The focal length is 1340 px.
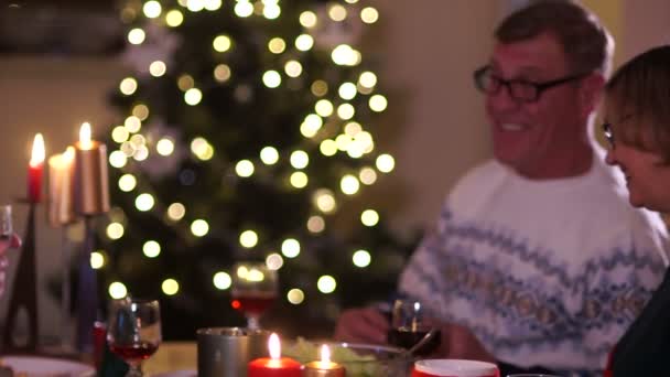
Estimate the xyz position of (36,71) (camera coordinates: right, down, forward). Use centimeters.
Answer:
(-125, -49, 558)

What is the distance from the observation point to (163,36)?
4492 mm

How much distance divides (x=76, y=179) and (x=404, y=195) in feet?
10.5

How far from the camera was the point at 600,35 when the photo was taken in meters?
2.74

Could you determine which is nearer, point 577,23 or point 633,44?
point 577,23

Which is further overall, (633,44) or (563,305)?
(633,44)

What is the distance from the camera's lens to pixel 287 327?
4.60 metres

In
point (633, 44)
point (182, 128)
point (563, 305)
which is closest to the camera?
point (563, 305)

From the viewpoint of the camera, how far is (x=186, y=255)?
454 cm

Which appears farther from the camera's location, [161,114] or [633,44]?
[161,114]

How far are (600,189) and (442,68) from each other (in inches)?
120

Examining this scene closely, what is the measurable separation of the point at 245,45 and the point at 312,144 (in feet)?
1.33

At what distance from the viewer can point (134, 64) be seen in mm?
4520

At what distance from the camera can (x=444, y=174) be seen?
226 inches

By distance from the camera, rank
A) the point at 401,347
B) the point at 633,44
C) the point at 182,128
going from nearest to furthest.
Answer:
the point at 401,347
the point at 633,44
the point at 182,128

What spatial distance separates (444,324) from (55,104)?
3380mm

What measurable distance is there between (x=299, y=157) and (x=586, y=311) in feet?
6.66

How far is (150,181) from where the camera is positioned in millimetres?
4516

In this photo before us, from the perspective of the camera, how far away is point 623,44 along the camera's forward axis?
3430mm

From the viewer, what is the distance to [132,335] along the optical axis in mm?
1915

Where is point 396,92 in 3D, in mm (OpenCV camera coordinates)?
(252, -397, 5500)

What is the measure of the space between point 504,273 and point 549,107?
1.17ft

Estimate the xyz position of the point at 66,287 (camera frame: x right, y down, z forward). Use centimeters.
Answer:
(-51, 19, 254)
